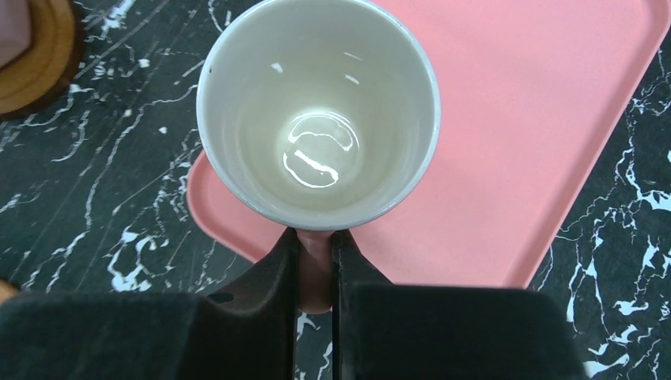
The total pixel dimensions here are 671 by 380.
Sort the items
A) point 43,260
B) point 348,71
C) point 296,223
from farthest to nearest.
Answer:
point 43,260, point 348,71, point 296,223

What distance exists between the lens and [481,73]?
0.772 feet

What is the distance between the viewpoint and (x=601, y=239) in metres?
0.233

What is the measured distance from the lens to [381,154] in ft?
0.462

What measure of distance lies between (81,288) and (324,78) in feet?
0.691

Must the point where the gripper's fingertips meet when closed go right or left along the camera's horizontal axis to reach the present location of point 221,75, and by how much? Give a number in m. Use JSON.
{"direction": "left", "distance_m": 0.031}

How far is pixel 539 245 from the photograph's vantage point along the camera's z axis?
0.223 m

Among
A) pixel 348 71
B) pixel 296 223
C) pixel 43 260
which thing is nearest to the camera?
pixel 296 223

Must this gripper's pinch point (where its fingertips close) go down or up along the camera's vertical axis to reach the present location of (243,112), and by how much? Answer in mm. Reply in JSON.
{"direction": "up", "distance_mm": 48}

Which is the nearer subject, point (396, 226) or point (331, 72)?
point (331, 72)

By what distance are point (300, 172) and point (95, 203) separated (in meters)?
0.162

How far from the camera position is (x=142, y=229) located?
22.5 cm

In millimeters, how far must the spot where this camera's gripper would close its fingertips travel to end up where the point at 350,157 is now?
37

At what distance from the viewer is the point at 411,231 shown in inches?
8.92

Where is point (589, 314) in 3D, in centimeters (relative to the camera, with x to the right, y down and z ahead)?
(17.1, 8.2, 22.9)

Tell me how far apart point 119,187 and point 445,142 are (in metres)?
0.219

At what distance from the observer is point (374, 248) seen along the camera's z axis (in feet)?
0.739

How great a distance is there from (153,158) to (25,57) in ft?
0.332

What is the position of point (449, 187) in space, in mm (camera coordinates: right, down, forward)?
(75, -4, 229)

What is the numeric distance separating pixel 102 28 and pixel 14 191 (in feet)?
0.405

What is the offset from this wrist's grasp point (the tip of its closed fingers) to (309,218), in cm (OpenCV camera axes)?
(-0.1, -0.9, -3.3)

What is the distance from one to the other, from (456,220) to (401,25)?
0.482 ft

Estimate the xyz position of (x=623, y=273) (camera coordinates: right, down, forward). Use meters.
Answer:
(0.197, 0.055, 0.232)

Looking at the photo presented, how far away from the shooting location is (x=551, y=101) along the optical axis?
0.235m

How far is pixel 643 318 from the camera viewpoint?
0.756 feet

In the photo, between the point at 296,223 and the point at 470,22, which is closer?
the point at 296,223

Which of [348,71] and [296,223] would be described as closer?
[296,223]
